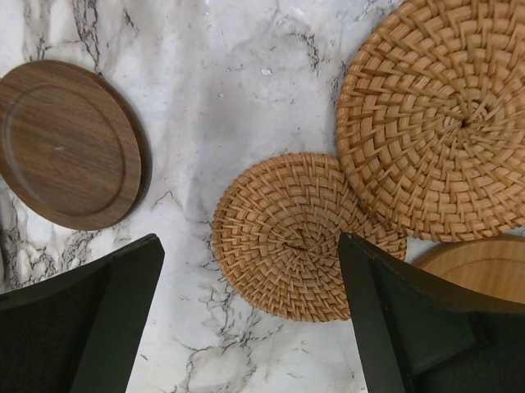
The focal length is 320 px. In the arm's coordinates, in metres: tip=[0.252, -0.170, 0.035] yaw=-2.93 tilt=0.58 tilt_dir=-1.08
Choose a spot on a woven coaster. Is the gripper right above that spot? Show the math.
Woven coaster: at (281, 217)
Spot straight below the gripper: (255, 229)
Error right in the picture ~ 0.014 m
Error up in the picture ~ 0.007 m
Picture right, in the arm's axes = (cos(yaw), sin(yaw)) = (cos(-2.93), sin(-2.93)) = (-0.978, -0.210)
Picture up, in the arm's axes = (-sin(yaw), cos(yaw)) = (0.210, -0.978)
Move = error right * picture right + error up * picture up = 0.014 * (-0.978, -0.210) + 0.007 * (0.210, -0.978) = (-0.012, -0.010) m
New position = tip + move = (0.252, -0.170) + (-0.012, -0.010) = (0.240, -0.180) m
Length of the move = sqrt((-0.012)**2 + (-0.010)**2) = 0.016 m
Lined up (within 0.02 m)? 0.016 < 0.02, so yes
